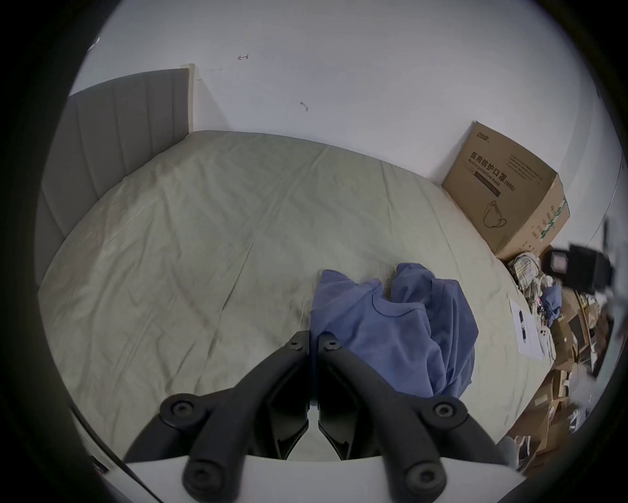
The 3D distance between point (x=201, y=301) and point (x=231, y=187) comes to 293 millimeters.
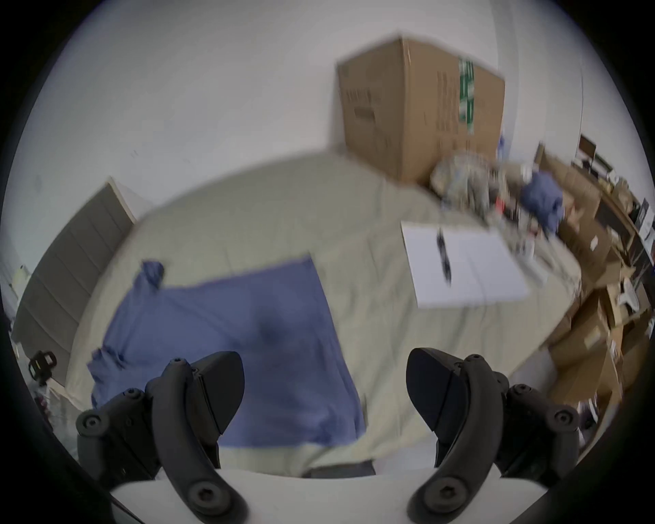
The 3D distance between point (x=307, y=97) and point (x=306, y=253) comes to 915 millimeters.
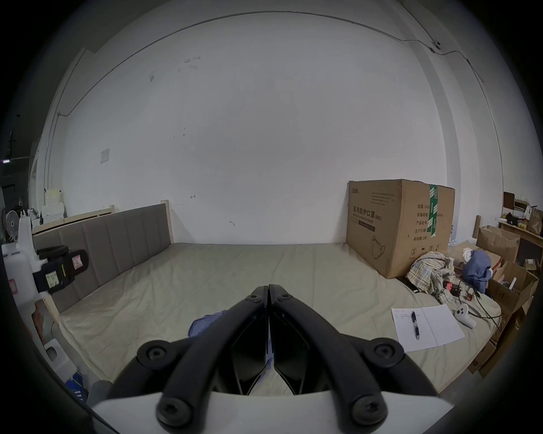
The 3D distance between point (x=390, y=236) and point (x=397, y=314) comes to 384 millimeters.
